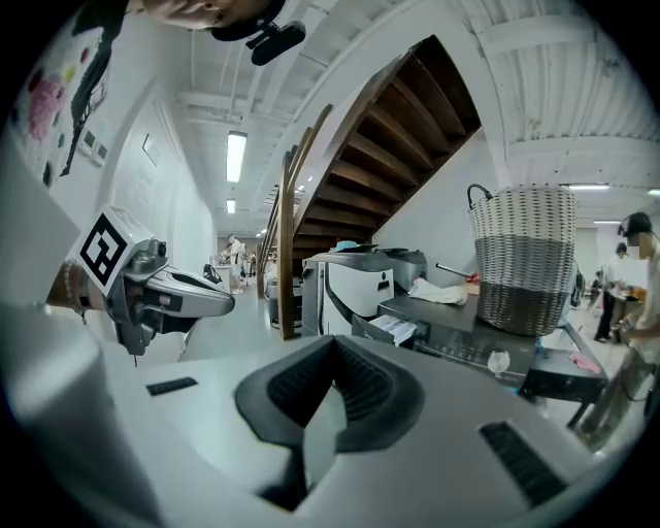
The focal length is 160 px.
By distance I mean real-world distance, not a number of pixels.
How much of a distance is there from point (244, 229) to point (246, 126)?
11.186 ft

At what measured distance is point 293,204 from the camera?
5.823 feet

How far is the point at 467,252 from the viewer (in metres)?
1.424

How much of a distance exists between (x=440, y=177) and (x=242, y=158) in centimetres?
245.8

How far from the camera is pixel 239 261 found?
3.915 m

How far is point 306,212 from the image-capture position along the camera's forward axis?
5.104 ft

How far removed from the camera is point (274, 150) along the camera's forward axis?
74.38 inches

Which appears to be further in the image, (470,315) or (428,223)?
(428,223)

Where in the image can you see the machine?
(485, 353)

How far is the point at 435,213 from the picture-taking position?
5.474 feet

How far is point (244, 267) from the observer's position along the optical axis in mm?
4156

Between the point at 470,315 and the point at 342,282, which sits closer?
the point at 470,315

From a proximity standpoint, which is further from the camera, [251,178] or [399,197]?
[251,178]

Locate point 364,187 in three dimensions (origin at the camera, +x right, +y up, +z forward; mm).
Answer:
(320, 785, 1596)

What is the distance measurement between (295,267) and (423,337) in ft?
6.115

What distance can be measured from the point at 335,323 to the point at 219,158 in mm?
2969

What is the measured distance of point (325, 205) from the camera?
1.755 m

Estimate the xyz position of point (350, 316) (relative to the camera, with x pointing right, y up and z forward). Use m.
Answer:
(0.094, -0.361, 0.941)
